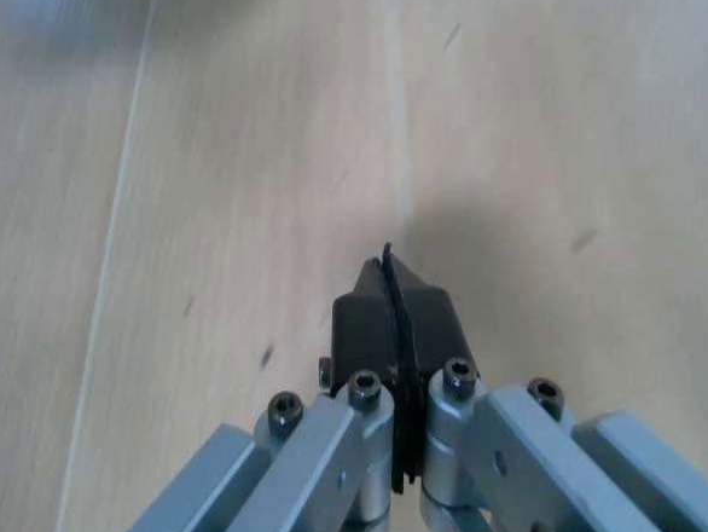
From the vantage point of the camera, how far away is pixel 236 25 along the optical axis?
9.24 inches

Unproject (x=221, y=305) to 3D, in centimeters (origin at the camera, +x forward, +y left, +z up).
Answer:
(18.3, 6.3, -1.4)

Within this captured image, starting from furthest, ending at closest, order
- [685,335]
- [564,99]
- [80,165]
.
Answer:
[80,165], [564,99], [685,335]

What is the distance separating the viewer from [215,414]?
0.168 metres

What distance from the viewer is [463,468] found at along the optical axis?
0.091m

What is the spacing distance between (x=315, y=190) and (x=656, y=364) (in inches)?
5.97

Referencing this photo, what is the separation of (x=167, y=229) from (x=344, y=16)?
0.133 m

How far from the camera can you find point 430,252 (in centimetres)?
17.5

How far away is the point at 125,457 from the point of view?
6.64 inches

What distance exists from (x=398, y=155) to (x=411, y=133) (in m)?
0.011

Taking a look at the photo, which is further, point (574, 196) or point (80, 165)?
point (80, 165)

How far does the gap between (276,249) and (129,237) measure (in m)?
0.084

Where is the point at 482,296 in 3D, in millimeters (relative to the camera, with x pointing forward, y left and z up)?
(166, -55, -10)

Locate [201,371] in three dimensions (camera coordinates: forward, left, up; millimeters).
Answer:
(175, 71, -36)

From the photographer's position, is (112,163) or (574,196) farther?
(112,163)

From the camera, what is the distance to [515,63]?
0.642 feet

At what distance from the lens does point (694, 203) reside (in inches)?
6.38

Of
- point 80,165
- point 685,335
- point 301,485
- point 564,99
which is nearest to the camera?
point 301,485

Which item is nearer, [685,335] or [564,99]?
[685,335]

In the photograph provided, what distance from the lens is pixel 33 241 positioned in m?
0.214

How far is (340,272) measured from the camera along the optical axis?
0.586ft

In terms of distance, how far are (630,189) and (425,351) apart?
12.8cm

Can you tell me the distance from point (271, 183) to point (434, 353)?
0.416ft
